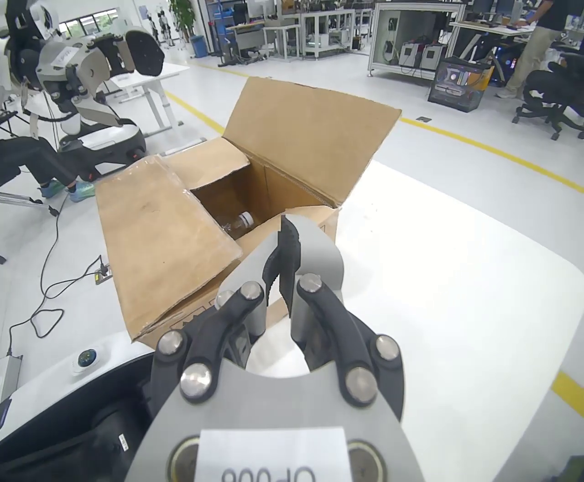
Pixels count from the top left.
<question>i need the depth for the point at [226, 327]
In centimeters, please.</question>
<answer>7.2 centimeters</answer>
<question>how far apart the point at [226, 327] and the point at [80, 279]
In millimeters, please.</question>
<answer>1574 millimeters</answer>
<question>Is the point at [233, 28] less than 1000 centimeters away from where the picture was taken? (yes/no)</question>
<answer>yes</answer>
